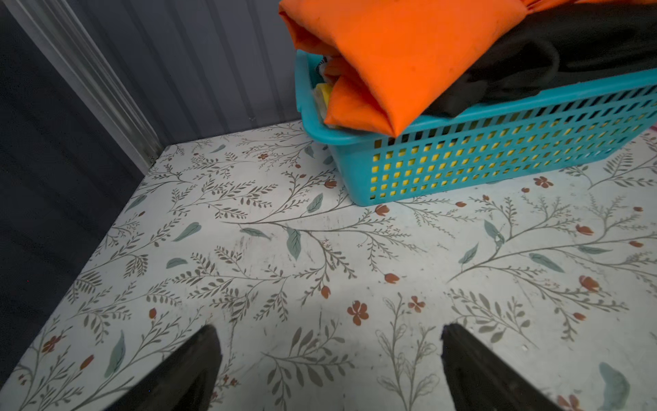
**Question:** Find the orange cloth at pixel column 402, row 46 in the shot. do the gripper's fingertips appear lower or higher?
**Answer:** The gripper's fingertips are lower in the shot.

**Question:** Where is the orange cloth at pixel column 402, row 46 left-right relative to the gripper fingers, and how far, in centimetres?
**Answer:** Looks like 4.0 cm to the right.

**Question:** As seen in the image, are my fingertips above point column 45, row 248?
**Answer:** No.

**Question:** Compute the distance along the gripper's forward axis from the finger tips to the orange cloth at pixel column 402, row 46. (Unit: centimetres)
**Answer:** Roughly 8.5 cm.

